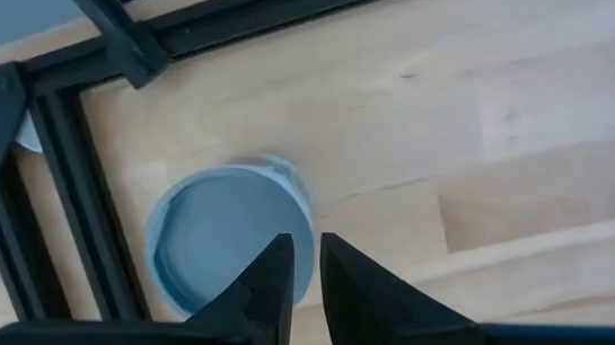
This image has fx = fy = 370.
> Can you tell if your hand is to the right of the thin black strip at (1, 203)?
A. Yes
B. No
A
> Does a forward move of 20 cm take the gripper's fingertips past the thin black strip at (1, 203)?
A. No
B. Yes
B
